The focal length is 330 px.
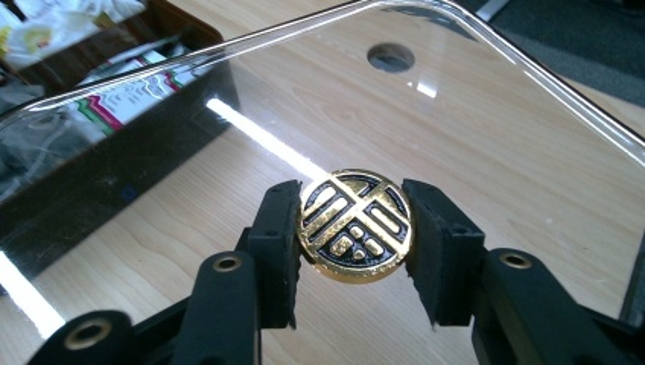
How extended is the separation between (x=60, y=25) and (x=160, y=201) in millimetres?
189

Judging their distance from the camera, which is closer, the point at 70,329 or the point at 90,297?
the point at 70,329

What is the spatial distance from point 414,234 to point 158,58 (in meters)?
0.266

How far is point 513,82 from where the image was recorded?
1.081 feet

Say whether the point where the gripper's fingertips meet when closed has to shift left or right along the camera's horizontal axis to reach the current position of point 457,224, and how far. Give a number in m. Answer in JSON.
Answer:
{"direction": "right", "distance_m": 0.021}

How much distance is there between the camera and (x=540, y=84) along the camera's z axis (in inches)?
12.95

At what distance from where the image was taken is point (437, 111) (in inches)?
12.06

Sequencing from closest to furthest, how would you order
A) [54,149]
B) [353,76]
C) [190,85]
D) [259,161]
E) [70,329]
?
[70,329], [54,149], [190,85], [259,161], [353,76]

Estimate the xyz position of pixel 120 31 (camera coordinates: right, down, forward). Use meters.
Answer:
(-0.182, -0.137, 0.296)

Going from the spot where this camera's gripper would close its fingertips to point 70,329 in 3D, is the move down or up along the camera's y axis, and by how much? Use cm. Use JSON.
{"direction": "down", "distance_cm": 1.8}

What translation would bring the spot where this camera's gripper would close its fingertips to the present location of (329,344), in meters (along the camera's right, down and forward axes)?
(-0.004, 0.092, 0.088)

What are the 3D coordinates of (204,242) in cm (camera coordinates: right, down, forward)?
(-8.3, 4.3, 23.4)

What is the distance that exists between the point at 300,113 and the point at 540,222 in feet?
0.702

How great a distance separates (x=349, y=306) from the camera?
21.2 centimetres

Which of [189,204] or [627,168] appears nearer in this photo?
[189,204]

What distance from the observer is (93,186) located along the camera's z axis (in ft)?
0.714

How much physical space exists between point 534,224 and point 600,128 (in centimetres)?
13.4

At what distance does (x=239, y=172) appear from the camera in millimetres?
267

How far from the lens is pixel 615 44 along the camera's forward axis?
1.469m

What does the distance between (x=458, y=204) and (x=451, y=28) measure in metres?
0.234

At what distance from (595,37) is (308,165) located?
1.874 m

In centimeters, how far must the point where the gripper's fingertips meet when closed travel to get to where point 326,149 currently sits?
17.1

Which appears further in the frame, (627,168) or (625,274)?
(627,168)

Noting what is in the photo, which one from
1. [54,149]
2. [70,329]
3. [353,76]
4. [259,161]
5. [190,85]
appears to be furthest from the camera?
[353,76]

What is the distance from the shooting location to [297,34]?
370 millimetres

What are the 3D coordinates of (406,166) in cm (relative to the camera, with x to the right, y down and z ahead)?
(7.0, -1.3, 27.2)

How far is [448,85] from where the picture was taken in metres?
0.326
